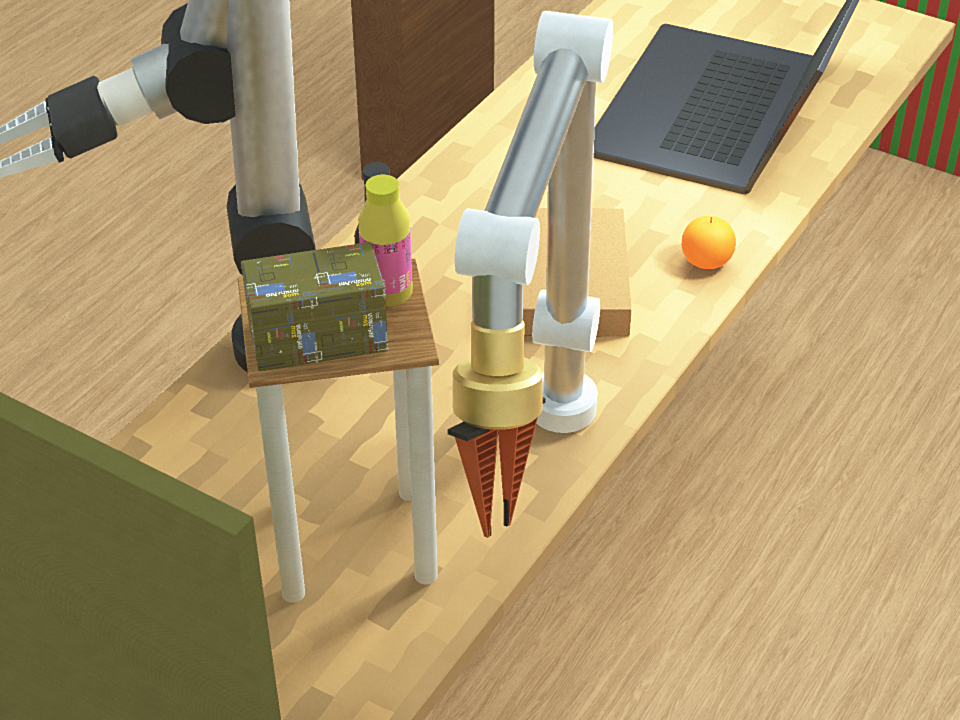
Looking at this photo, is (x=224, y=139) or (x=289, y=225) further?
(x=224, y=139)

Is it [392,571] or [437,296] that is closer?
[392,571]

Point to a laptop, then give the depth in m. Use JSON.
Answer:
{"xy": [710, 104], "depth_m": 2.380}

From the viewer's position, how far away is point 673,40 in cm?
250.5

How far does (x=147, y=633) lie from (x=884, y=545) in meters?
1.82

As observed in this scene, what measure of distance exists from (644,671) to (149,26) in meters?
2.21

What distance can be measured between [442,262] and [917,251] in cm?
163.9

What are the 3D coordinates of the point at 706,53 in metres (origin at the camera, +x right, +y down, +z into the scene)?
(0.332, -0.449, 2.478)

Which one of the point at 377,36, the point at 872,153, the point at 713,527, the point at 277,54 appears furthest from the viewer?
the point at 872,153

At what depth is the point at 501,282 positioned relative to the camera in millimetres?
1485

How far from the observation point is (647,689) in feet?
8.77

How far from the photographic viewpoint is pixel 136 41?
407.3cm

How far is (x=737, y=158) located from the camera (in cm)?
228.5

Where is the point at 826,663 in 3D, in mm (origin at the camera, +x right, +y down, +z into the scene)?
(555, 486, 2710)

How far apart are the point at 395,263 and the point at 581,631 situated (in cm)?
133.1

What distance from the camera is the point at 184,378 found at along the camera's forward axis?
1988mm

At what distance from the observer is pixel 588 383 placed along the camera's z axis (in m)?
1.93

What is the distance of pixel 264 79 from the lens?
68.06 inches
